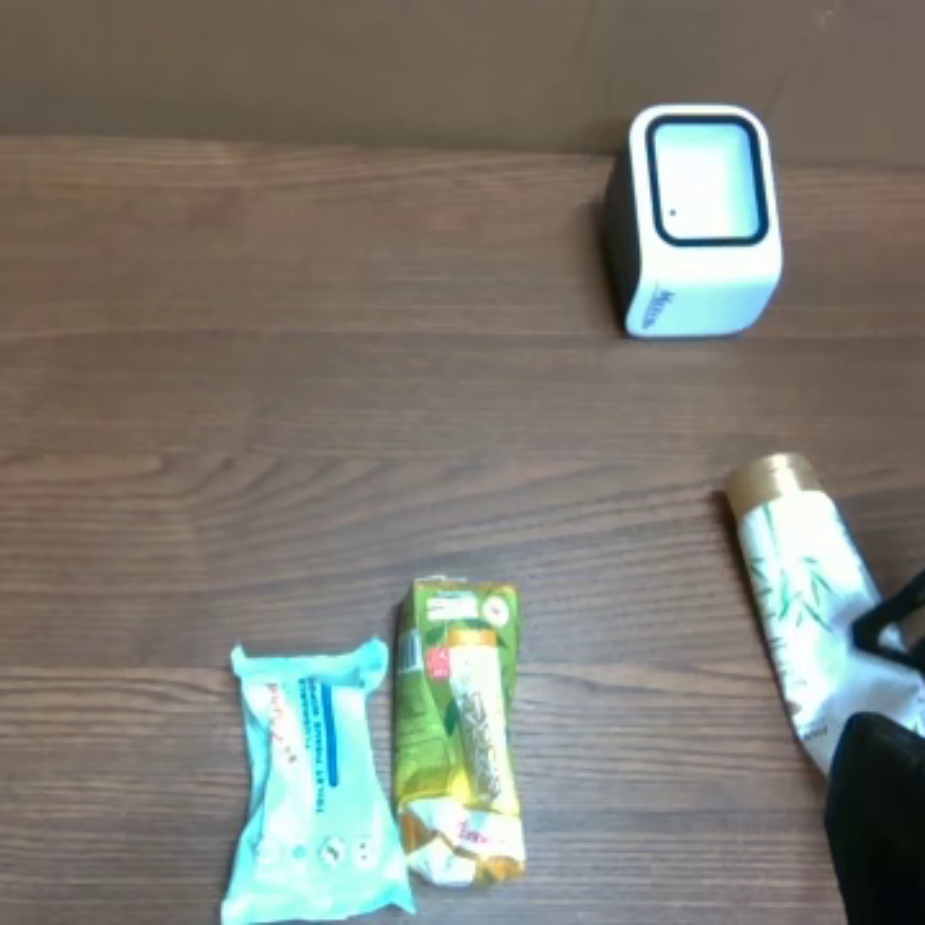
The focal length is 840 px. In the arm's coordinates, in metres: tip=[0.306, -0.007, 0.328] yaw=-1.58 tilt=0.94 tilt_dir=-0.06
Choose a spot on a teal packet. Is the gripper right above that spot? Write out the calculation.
Teal packet: at (317, 872)
Going straight down, the gripper lands at: (317, 862)
Error right in the image ≈ 0.000 m
Error up in the image ≈ -0.004 m
Image right, in the arm's axes = (cos(yaw), sin(yaw)) = (cos(-1.58), sin(-1.58)) = (-0.009, -1.000)
Image up, in the arm's axes = (-sin(yaw), cos(yaw)) = (1.000, -0.009)
Move = error right * image right + error up * image up = 0.000 * (-0.009, -1.000) + (-0.004) * (1.000, -0.009) = (-0.004, 0.000) m
New position = tip + move = (0.306, -0.007) + (-0.004, 0.000) = (0.302, -0.007) m
Length of the move = sqrt((-0.004)^2 + 0.000^2) = 0.004 m
Lined up (within 0.02 m)? 0.004 < 0.02, so yes
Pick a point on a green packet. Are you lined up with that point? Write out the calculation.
Green packet: at (461, 615)
Going straight down, the gripper lands at: (317, 862)
Error right in the image ≈ 0.063 m
Error up in the image ≈ 0.108 m
Image right, in the arm's axes = (cos(yaw), sin(yaw)) = (cos(-1.58), sin(-1.58)) = (-0.009, -1.000)
Image up, in the arm's axes = (-sin(yaw), cos(yaw)) = (1.000, -0.009)
Move = error right * image right + error up * image up = 0.063 * (-0.009, -1.000) + 0.108 * (1.000, -0.009) = (0.107, -0.064) m
New position = tip + move = (0.306, -0.007) + (0.107, -0.064) = (0.413, -0.071) m
Length of the move = sqrt(0.107^2 + (-0.064)^2) = 0.125 m
Lined up (within 0.02 m)? 0.125 >= 0.02, so no
